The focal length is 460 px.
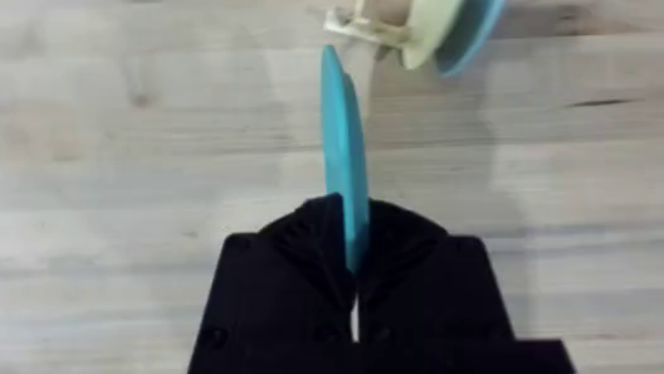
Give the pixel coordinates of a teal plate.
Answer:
(342,144)

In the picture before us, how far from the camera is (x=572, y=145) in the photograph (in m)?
0.402

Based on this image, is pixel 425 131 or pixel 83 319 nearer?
pixel 425 131

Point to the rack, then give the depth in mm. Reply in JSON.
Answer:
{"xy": [374, 18], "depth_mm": 385}

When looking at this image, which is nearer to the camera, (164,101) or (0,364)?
(164,101)

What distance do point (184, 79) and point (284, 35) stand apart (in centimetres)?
9.8

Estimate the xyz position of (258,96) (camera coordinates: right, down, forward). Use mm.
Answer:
(-65, -81, 409)

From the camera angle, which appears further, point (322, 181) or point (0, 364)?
point (0, 364)

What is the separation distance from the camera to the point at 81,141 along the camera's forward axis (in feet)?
1.406

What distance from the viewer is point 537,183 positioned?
412 mm

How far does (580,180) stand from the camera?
0.410 m

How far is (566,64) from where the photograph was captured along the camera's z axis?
386mm

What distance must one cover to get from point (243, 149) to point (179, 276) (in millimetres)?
143

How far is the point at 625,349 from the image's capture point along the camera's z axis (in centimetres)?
44.6

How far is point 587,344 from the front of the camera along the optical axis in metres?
0.447

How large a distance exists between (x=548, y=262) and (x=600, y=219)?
0.200ft

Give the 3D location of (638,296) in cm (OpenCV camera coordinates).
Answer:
(29.3, 10.5, 43.2)

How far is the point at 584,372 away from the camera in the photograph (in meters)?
0.455

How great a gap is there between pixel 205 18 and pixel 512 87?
27.2cm
